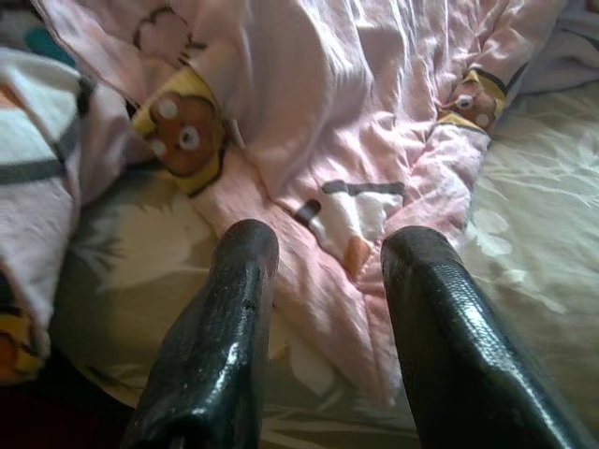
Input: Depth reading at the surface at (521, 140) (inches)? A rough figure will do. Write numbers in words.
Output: twelve inches
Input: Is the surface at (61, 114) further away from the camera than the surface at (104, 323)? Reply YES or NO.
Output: NO
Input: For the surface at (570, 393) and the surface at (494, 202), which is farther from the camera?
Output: the surface at (494, 202)
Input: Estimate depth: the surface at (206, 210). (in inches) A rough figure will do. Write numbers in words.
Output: nine inches
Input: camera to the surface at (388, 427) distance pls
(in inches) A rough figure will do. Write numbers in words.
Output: ten inches
